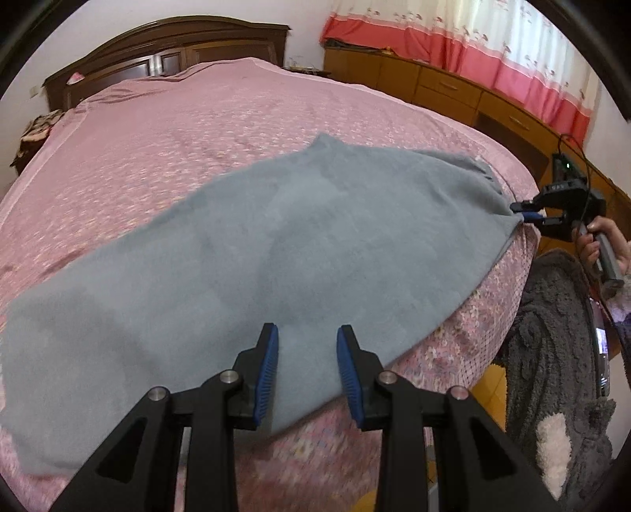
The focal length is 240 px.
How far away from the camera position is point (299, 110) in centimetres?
42.7

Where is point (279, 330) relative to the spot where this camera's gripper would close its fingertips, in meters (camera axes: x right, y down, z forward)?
(-0.015, 0.003, 0.011)

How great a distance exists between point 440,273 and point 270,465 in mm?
186

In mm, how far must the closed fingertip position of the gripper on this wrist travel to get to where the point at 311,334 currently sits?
14

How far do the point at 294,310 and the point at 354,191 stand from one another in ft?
0.448

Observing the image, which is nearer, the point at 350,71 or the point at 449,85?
the point at 449,85

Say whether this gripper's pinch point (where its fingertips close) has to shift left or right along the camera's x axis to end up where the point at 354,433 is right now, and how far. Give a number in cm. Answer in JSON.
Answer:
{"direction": "right", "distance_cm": 3.0}

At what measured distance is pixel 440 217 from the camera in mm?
214

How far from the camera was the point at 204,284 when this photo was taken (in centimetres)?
15.4

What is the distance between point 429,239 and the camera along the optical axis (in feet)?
0.641

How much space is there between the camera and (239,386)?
0.254ft

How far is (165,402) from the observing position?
6.4cm

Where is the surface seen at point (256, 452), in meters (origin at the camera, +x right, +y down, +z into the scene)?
(-0.027, 0.103, 0.104)

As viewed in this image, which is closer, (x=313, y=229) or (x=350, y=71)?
(x=313, y=229)

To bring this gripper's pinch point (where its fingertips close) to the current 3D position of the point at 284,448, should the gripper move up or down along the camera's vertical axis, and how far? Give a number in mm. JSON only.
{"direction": "down", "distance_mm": 66}

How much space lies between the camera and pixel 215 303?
0.146m

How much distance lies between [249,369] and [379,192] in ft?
0.669

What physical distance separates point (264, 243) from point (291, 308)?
0.053 m

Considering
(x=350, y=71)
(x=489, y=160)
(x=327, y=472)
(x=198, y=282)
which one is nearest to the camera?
(x=327, y=472)

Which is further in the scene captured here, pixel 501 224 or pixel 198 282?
pixel 501 224

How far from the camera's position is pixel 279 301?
15.2 centimetres

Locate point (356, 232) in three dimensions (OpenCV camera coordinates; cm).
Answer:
(4.1, -2.9, 19.0)

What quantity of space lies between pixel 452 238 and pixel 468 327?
8.8 cm

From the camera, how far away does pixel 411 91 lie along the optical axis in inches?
59.79

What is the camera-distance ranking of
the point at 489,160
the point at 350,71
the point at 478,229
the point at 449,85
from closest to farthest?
the point at 478,229
the point at 489,160
the point at 449,85
the point at 350,71

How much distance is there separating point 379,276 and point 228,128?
351mm

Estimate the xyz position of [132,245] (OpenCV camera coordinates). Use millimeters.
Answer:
(-146, -20, 167)
